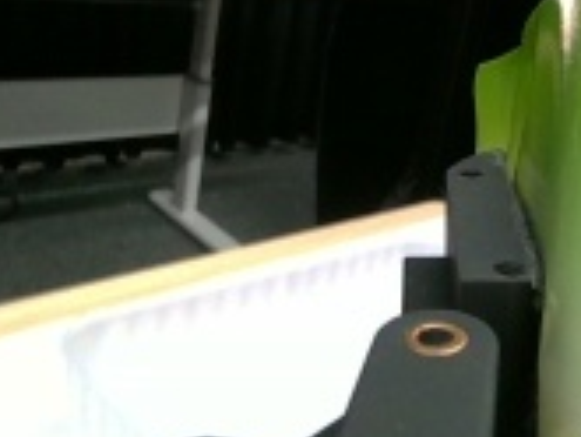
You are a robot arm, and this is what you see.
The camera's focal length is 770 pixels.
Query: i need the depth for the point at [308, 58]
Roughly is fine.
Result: 2.56 m.
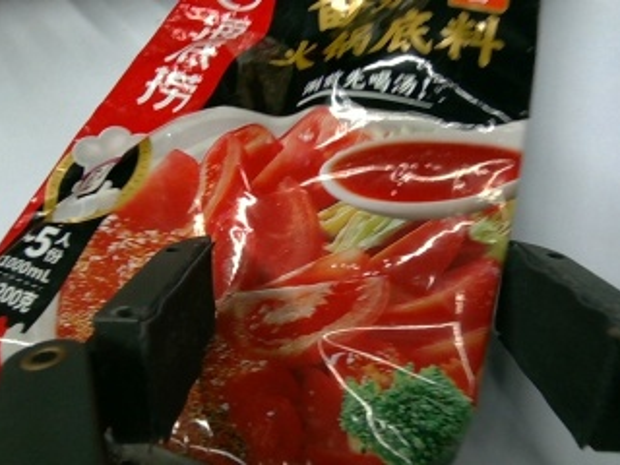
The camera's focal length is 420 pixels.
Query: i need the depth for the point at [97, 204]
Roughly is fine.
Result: 0.13 m.
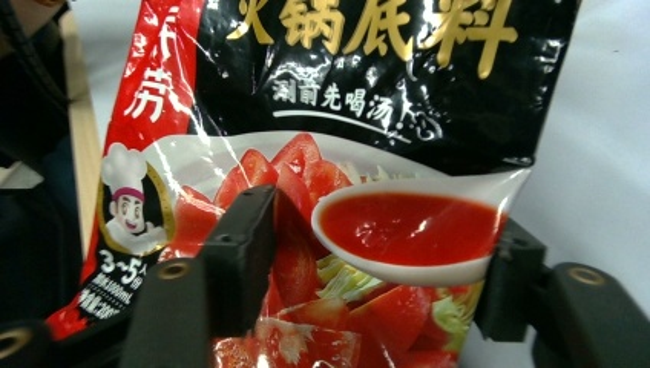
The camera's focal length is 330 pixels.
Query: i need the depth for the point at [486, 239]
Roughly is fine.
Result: 0.08 m.
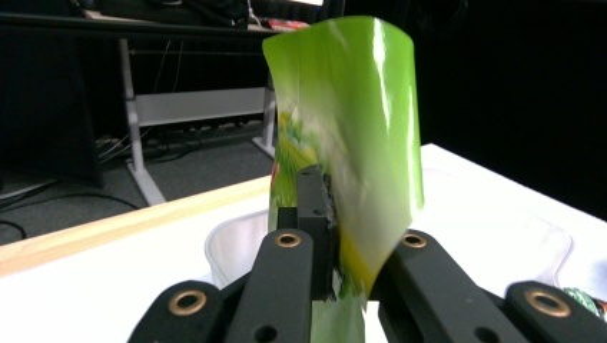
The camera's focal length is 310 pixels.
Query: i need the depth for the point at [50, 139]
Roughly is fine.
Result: 1.13 m.
